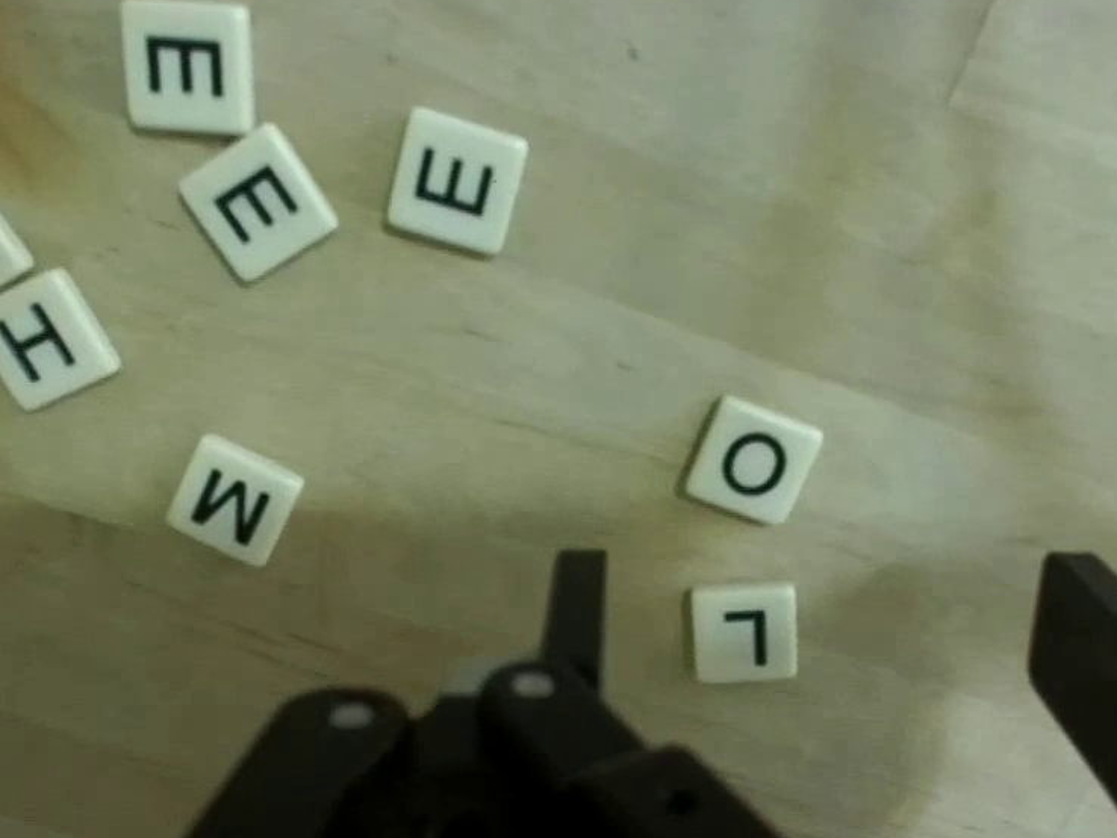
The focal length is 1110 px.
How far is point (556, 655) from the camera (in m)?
0.131
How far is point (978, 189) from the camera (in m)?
0.177
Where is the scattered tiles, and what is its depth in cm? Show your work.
Pixel: (44, 342)
Opposite edges: (11, 288), (74, 393)
Size in pixels = √((74 − 11)² + (393 − 288)²) = 122 px
True size ≈ 1.9 cm
Depth = focal length × true size ÷ size in pixels = 1110 × 1.9 ÷ 122 = 17.3 cm
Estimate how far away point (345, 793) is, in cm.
10.2
